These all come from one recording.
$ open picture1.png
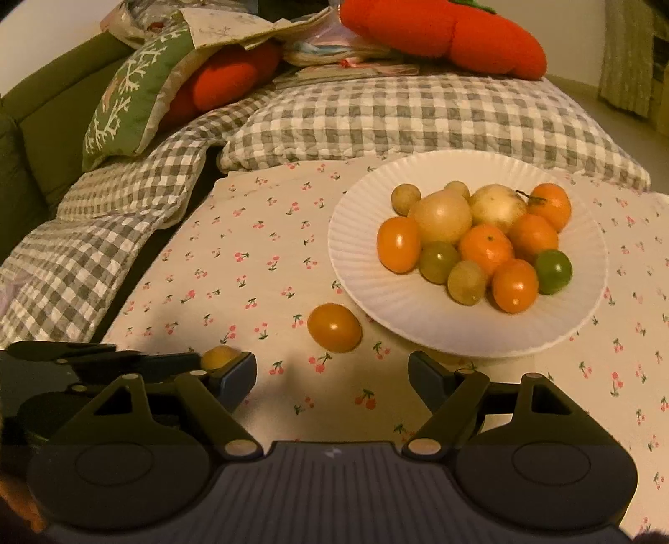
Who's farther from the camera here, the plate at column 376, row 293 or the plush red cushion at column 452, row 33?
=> plush red cushion
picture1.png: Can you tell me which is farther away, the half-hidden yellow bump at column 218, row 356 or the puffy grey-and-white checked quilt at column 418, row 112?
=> puffy grey-and-white checked quilt
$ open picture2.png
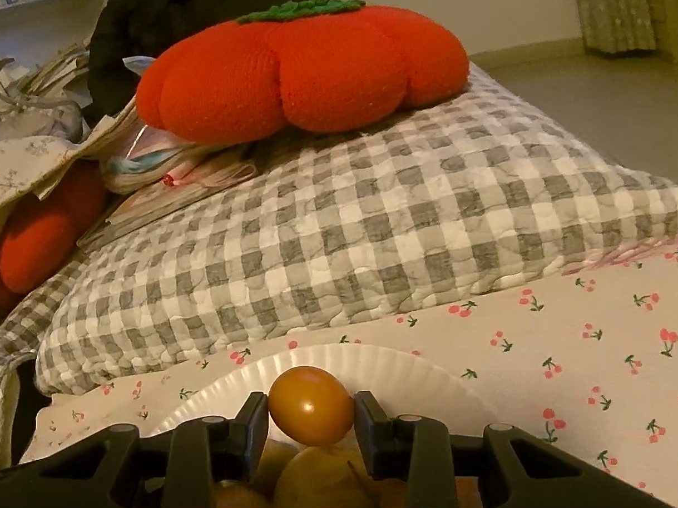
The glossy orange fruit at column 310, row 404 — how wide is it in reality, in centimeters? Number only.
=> 3.1
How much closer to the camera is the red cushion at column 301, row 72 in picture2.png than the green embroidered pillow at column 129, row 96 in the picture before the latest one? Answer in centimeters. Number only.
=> 5.8
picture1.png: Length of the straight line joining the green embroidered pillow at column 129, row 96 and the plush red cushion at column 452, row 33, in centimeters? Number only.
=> 49.6
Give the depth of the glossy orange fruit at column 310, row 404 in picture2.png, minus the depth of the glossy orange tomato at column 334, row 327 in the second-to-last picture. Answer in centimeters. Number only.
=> -5.7
